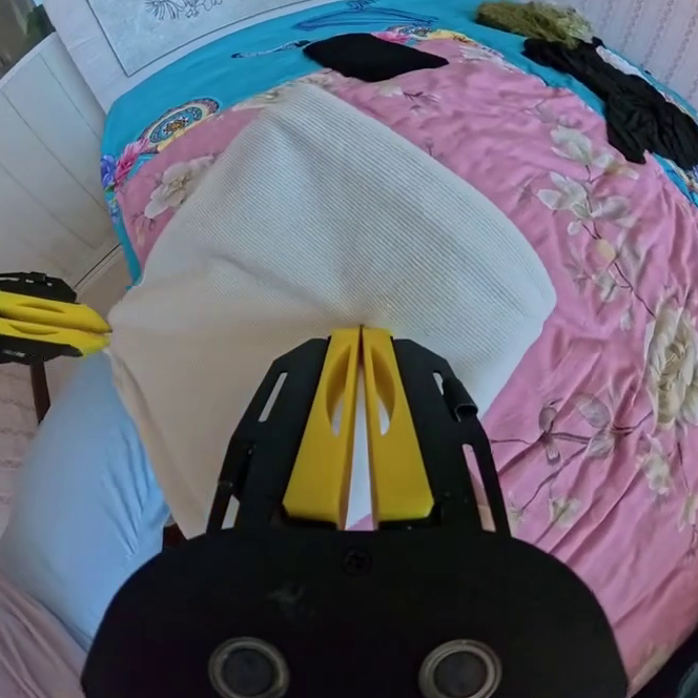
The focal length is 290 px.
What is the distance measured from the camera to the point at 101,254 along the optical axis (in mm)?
1036

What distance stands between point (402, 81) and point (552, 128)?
0.268m

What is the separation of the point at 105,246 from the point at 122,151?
858 mm

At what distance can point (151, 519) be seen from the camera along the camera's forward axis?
0.277 m

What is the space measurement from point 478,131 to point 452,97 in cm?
10.0

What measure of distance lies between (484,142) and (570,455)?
1.315ft

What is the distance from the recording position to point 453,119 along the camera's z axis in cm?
33.9

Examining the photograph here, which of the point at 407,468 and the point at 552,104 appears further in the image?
the point at 552,104

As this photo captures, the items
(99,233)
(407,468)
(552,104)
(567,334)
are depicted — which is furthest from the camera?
(99,233)

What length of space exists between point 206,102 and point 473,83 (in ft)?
1.708

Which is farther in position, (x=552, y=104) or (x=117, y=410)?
(x=552, y=104)

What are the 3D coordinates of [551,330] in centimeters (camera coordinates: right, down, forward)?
(20.3, -1.6, 25.6)

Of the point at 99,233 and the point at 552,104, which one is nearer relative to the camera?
the point at 552,104

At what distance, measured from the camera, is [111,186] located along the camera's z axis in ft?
1.446

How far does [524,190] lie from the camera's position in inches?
11.82

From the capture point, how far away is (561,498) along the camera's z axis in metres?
0.212

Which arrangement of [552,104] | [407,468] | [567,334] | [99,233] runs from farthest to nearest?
[99,233] > [552,104] > [567,334] > [407,468]

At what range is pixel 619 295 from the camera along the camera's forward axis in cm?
25.8

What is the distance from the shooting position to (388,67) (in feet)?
1.299

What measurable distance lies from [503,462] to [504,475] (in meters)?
0.012

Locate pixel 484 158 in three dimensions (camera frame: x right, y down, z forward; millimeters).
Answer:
(179, -250, 315)

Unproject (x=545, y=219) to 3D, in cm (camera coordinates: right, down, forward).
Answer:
(23.8, -15.4, 28.9)

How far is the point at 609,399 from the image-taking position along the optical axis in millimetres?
228
